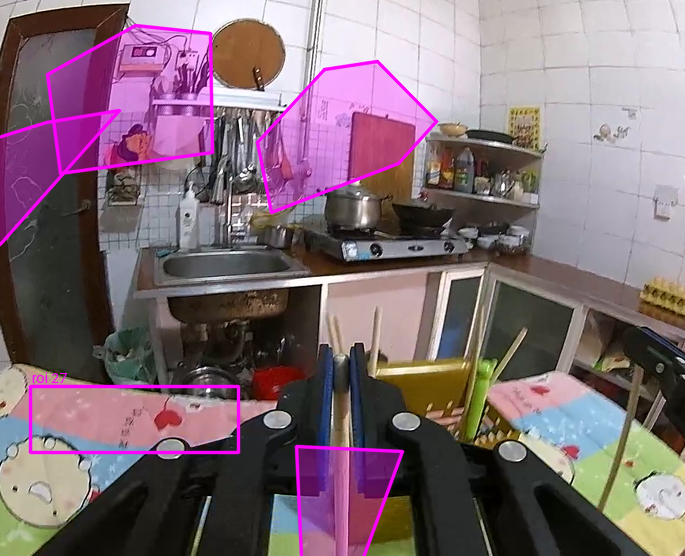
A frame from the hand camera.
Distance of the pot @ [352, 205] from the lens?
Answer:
1.35 m
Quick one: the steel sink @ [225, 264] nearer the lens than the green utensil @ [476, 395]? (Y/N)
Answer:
N
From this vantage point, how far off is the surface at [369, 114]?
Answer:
1.68 m
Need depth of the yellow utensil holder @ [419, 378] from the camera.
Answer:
0.30 m
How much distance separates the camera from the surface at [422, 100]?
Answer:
1.85 m
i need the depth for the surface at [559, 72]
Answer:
1.53 m
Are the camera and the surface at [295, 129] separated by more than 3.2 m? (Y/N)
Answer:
N
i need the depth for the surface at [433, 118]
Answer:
1.94 m
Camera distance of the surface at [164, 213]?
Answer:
1.33 m
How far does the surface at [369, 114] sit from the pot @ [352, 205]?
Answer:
0.68 m
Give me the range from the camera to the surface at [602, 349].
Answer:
1.18 m
